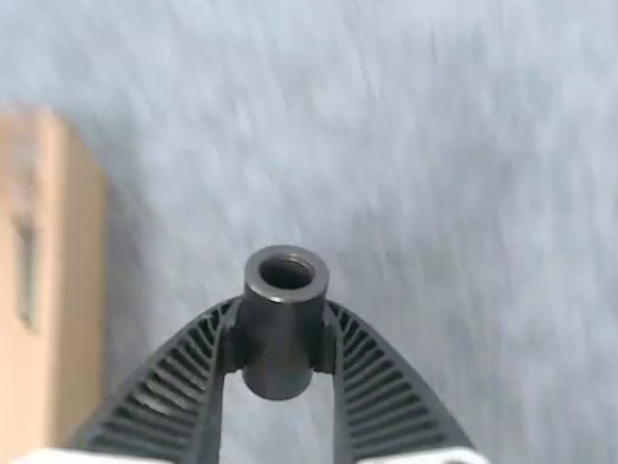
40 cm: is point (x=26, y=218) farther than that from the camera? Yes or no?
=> No.
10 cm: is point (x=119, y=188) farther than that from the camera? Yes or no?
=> Yes.
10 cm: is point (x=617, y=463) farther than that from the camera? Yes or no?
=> Yes.
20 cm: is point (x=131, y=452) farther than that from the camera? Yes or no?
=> No.
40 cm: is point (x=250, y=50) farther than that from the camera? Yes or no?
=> No.
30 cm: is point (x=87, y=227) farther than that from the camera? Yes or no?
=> No.
